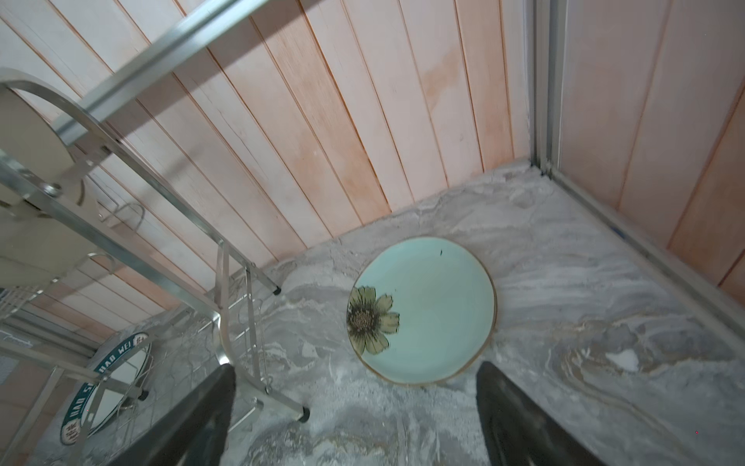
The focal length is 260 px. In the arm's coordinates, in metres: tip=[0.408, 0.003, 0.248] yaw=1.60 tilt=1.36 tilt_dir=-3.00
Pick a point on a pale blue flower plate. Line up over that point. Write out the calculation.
Pale blue flower plate: pixel (427, 310)
Going straight down, the gripper lands: below the picture
Gap right in the picture ≈ -0.010 m
Gap up in the picture ≈ 0.165 m
Picture right, in the arm's axes = (cos(yaw), sin(yaw)) = (cos(1.60), sin(1.60)) = (-0.029, 1.000)
Picture up, in the arm's axes = (-sin(yaw), cos(yaw)) = (-1.000, -0.029)
Move = gap right · picture right + gap up · picture up = -0.010 · (-0.029, 1.000) + 0.165 · (-1.000, -0.029) = (-0.165, -0.015) m
Target = tip + move = (0.408, 0.003) + (-0.165, -0.015) = (0.243, -0.012) m
Distance to move = √((-0.165)² + (-0.015)²) = 0.166 m
Already lined up (within 0.02 m)? 0.166 ≥ 0.02, so no
